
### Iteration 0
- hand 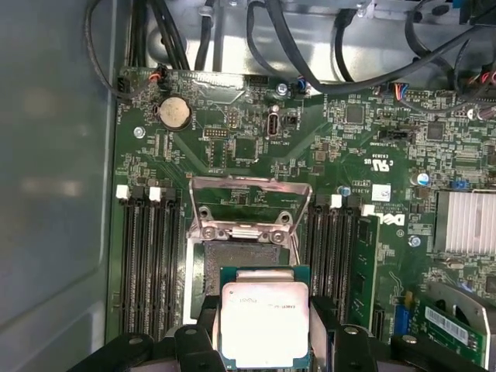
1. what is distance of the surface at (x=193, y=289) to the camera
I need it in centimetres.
21.1 cm.
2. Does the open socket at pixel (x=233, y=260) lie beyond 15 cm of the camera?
Yes.
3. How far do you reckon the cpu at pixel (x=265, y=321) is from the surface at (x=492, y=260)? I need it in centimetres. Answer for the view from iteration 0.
18.2 cm.
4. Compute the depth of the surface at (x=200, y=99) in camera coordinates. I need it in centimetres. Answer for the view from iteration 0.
21.0 cm.

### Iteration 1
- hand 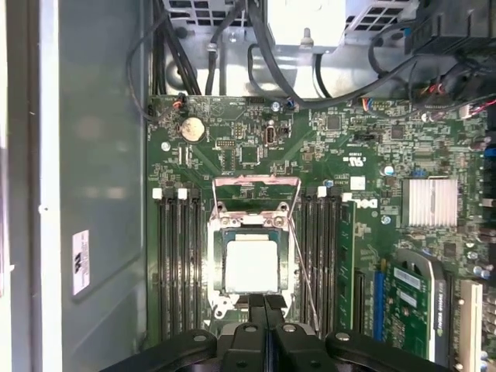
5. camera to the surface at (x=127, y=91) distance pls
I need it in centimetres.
22.5 cm.
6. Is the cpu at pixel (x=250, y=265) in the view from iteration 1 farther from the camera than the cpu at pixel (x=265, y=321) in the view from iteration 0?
Yes.
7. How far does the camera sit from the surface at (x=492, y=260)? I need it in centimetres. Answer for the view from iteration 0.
21.9 cm.

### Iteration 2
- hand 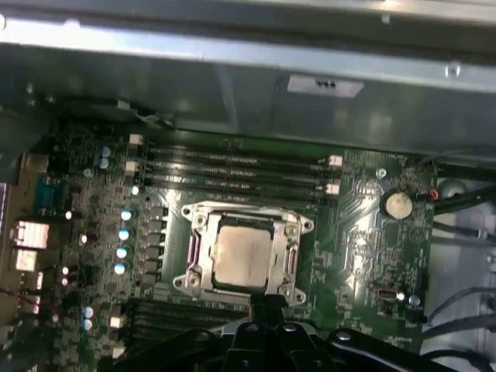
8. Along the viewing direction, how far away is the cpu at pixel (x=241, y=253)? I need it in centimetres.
23.5 cm.
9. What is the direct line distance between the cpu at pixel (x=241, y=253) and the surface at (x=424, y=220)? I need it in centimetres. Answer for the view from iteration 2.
14.7 cm.
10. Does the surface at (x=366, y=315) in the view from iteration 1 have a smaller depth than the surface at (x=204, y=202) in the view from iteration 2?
No.
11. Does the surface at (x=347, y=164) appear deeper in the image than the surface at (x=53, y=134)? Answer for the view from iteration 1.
Yes.
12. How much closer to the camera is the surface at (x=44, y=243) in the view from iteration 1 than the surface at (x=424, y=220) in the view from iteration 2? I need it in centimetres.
12.2 cm.
